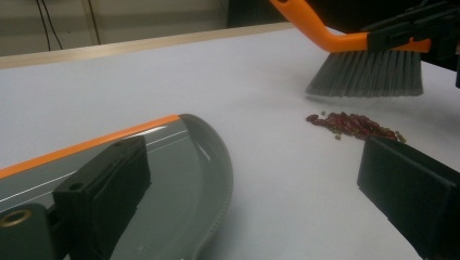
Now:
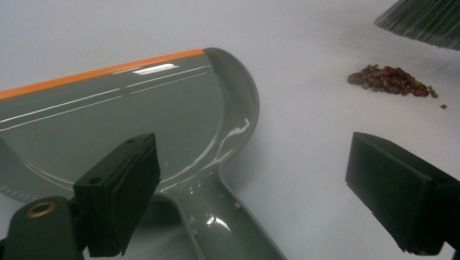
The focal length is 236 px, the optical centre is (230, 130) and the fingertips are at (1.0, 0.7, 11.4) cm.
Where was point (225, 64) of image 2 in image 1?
[200, 129]
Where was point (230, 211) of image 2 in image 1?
out of view
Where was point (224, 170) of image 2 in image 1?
[197, 257]
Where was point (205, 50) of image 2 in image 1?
[180, 116]
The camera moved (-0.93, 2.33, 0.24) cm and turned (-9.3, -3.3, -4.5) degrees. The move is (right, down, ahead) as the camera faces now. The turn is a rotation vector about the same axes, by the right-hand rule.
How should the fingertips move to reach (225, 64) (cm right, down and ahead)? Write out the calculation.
Same point in image 1: (200, 129)
Lens distortion: small
Corrected for the turn = (200, 129) rotated by (9.3, 3.3, 4.5) degrees = (215, 89)
Shift in y = 89 - 64 = 25 px
Pixels from centre = 89 - 130 = -41 px
Depth = (focal length * move down - pixels from centre * move ahead) / shift = (236 * 2.33 - (-41) * 0.24) / 25 = (549.88 - (-9.84)) / 25 = 559.72 / 25 = 22.4 cm
Right of the camera = (x - centre x) * depth / focal length = (225 - 230) * 22.4 / 236 = -0.5 cm
Down from the camera = (y - centre y) * depth / focal length = (64 - 130) * 22.4 / 236 = -6.3 cm
Offset = (right, down, depth) - fingertips = (-0.5, -6.3, 22.4) - (1.0, 0.7, 11.4) = (-1.5, -7.0, 11.0) cm
Between the fingers? no
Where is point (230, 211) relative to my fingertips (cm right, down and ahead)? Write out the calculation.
Same point in image 1: out of view, so can't triangulate
Depth by eye ~ 12.5 cm
Right of the camera = (x - centre x) * depth / focal length = (230 - 230) * 12.5 / 236 = 0.0 cm
Down from the camera = (y - centre y) * depth / focal length = (211 - 130) * 12.5 / 236 = 4.3 cm
Offset = (right, down, depth) - fingertips = (0.0, 4.3, 12.5) - (1.0, 0.7, 11.4) = (-1.0, 3.6, 1.1) cm
Between the fingers? no
